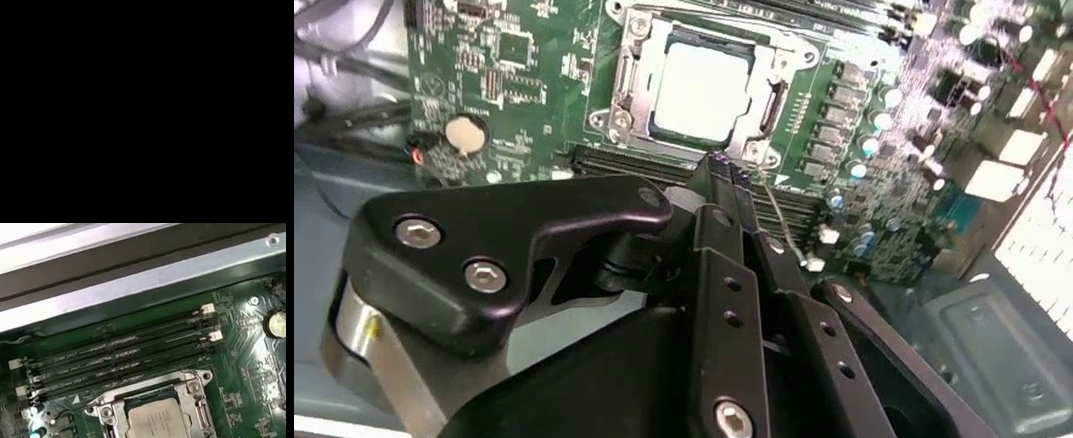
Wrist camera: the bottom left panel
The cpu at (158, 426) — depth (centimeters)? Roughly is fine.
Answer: Approx. 25 cm
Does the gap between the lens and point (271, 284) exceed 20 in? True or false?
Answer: False
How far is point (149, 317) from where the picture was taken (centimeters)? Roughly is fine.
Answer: Approx. 26 cm
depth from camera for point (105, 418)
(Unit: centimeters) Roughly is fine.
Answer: Approx. 25 cm
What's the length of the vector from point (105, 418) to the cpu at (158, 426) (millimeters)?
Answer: Approx. 41 mm
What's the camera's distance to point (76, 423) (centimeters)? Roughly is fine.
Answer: Approx. 26 cm
